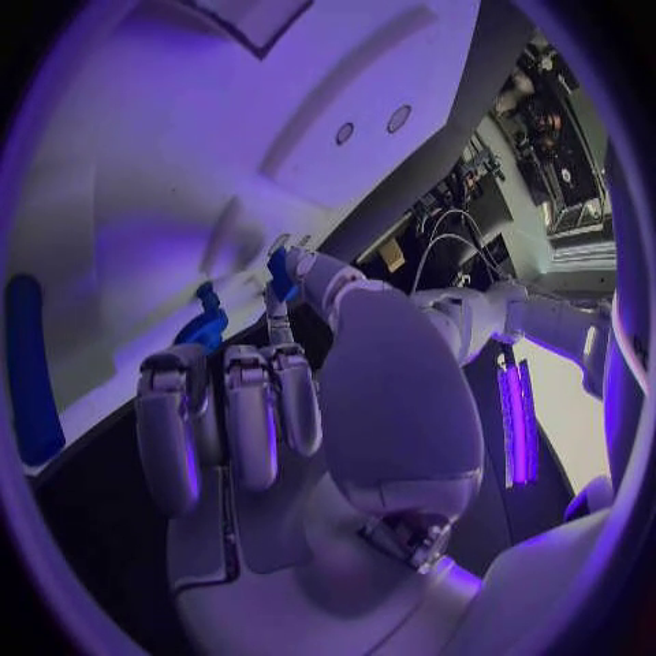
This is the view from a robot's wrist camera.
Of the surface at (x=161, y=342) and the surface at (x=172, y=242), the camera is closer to the surface at (x=172, y=242).
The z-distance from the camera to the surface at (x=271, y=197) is 9.7 centimeters.
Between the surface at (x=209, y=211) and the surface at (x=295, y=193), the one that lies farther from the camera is the surface at (x=295, y=193).
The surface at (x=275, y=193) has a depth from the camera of 9.6 centimeters.
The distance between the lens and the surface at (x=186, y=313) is 13.1 centimeters.
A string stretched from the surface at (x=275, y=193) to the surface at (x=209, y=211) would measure 4.0 centimeters.
